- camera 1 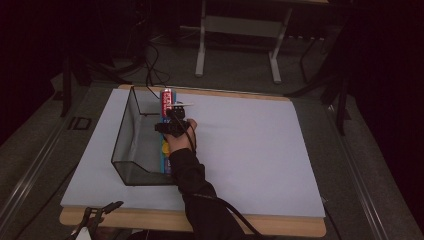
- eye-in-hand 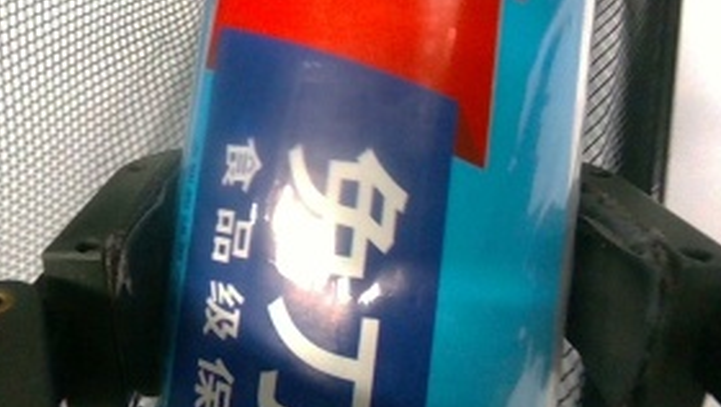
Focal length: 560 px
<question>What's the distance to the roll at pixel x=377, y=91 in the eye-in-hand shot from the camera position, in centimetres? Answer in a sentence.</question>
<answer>I'd say 6.5 centimetres.</answer>
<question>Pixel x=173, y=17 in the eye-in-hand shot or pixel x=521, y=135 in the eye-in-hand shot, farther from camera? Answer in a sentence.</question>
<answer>Pixel x=173, y=17 in the eye-in-hand shot is the more distant one.</answer>
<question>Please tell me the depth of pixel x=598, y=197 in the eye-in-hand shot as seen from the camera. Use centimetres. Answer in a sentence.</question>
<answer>The depth is 9.0 centimetres.</answer>
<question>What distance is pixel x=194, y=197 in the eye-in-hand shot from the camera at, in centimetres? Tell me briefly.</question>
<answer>About 7.4 centimetres.</answer>
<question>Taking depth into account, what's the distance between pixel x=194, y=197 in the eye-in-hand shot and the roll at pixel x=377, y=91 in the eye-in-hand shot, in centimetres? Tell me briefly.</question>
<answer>Estimated: 2.8 centimetres.</answer>
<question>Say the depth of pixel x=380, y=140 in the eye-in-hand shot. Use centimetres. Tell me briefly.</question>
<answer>Around 6.5 centimetres.</answer>
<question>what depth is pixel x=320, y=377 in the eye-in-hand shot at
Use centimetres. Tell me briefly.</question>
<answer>Maybe 6.6 centimetres.</answer>
